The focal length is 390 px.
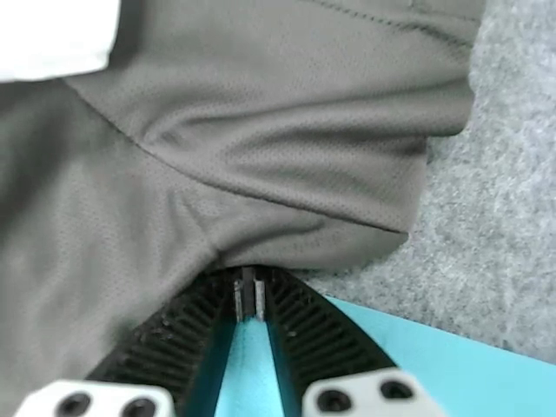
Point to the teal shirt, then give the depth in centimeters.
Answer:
(417, 334), 14.0 centimeters

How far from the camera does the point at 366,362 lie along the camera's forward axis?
9.9 centimetres

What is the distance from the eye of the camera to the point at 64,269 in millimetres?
133

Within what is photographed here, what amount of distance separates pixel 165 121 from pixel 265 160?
0.035 metres

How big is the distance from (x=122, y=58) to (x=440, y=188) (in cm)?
10.8

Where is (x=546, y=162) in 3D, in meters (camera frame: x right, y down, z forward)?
(0.084, -0.012, 0.119)

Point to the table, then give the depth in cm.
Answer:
[512,217], 12.4 cm

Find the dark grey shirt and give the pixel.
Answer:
[216,155]

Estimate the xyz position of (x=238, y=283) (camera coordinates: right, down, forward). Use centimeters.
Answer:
(-1.0, 2.8, 13.6)

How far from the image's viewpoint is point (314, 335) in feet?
0.357

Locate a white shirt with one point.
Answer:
(53, 36)

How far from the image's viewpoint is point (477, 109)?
12.1 cm

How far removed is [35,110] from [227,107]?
6.1cm

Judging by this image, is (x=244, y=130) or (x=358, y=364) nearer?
(x=358, y=364)

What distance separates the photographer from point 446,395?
0.146 metres

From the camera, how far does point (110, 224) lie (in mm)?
131

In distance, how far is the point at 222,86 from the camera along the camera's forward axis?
0.412 feet

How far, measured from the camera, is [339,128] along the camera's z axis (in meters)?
0.126

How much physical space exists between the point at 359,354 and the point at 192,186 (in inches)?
2.88
